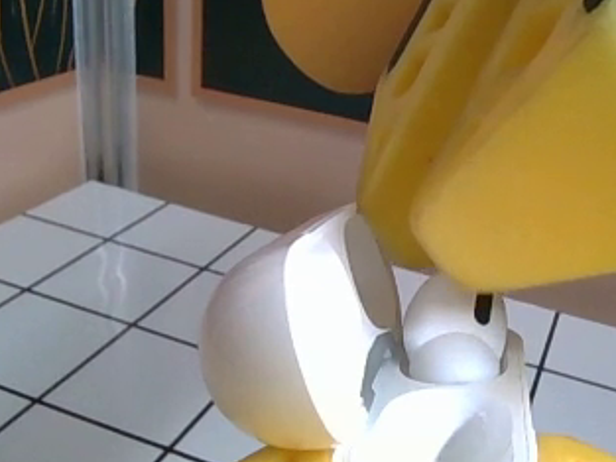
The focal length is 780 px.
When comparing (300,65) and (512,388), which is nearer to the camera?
(512,388)

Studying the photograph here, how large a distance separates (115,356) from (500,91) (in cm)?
52.7

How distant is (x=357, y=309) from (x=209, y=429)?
44.8 cm

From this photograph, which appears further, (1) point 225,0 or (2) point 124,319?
(1) point 225,0

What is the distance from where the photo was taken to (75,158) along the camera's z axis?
2.811 feet

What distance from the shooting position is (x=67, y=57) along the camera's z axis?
0.809 metres

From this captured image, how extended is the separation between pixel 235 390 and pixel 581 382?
0.555 m

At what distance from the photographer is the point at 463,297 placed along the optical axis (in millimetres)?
109

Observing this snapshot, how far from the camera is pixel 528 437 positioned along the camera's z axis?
0.082 m

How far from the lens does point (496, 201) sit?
93 millimetres

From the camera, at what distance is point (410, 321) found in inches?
4.19

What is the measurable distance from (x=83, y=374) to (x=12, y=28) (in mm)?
346

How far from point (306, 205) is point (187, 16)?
22.3 centimetres

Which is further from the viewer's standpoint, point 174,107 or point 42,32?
point 174,107

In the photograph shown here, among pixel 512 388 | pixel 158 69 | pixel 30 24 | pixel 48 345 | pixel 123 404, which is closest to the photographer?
pixel 512 388

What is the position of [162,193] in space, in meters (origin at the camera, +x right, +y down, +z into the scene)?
(-0.158, -0.042, 0.888)

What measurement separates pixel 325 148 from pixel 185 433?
1.158ft

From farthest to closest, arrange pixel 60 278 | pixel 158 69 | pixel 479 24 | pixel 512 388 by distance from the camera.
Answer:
pixel 158 69, pixel 60 278, pixel 479 24, pixel 512 388

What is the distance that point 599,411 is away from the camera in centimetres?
55.0

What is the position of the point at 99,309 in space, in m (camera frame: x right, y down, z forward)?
(-0.160, 0.061, 0.638)

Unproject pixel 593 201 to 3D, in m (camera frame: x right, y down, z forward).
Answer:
(0.033, -0.003, 0.088)

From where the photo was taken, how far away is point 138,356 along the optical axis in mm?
586

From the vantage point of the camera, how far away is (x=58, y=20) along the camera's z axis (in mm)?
782
